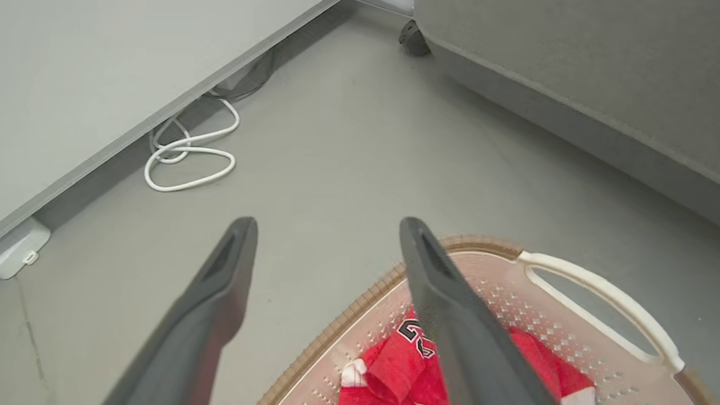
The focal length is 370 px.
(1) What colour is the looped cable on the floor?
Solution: The looped cable is white.
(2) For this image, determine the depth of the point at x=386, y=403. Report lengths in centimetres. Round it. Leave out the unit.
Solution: 29
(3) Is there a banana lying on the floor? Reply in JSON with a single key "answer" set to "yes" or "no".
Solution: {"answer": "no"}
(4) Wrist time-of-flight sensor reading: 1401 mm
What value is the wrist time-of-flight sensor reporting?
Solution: The wrist time-of-flight sensor is reporting 1401 mm.
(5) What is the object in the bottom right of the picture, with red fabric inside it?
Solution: It is a laundry basket with small holes in its sides.
